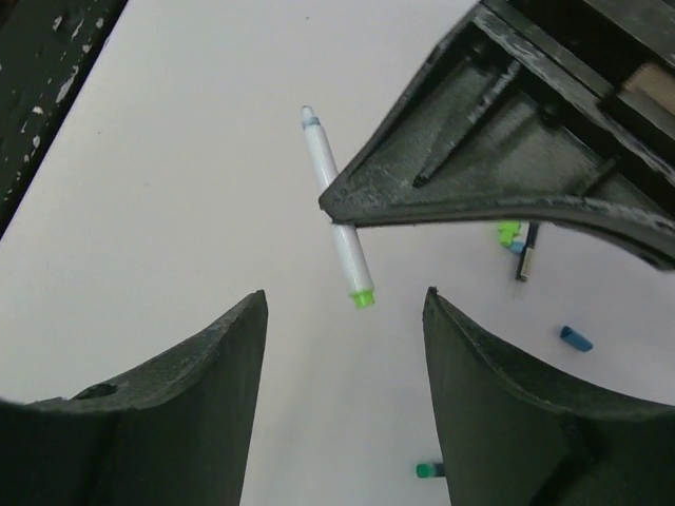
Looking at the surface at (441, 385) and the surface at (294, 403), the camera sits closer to the surface at (441, 385).
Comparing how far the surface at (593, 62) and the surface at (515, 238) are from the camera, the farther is the surface at (515, 238).
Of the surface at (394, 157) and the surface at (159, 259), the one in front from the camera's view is the surface at (394, 157).
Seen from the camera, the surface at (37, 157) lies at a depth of 0.25 m.
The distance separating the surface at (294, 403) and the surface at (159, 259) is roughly 0.12 m.
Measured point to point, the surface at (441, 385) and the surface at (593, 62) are 0.10 m apart.
